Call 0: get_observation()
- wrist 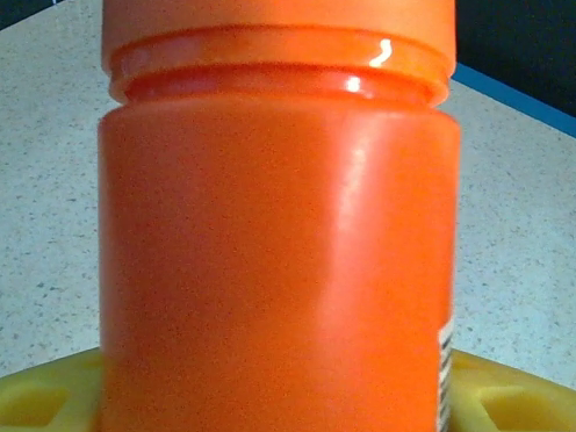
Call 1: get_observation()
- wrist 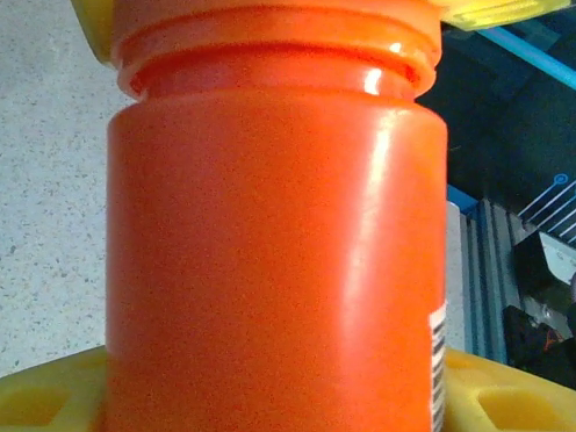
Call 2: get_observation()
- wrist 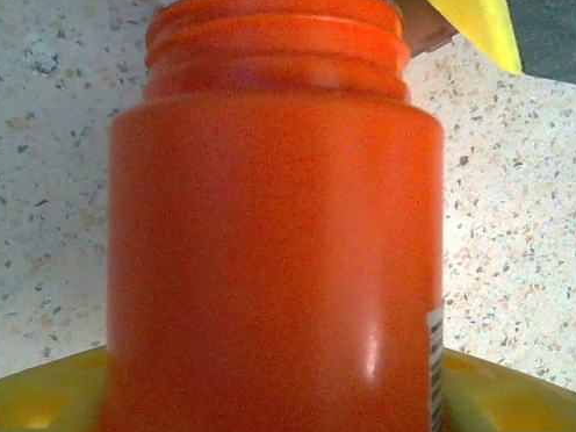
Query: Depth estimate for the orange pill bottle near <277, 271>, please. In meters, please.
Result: Roughly 0.051 m from the viewpoint.
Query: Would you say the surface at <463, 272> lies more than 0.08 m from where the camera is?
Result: Yep
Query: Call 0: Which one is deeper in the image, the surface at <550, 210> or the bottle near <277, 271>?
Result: The surface at <550, 210> is further away.
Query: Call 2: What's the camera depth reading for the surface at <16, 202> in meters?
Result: Approximately 0.116 m.
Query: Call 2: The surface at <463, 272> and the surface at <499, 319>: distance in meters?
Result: Just about 0.027 m.
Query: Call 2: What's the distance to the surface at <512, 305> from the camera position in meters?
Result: Roughly 0.180 m from the viewpoint.
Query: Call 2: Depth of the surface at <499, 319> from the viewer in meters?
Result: I'd estimate 0.179 m.
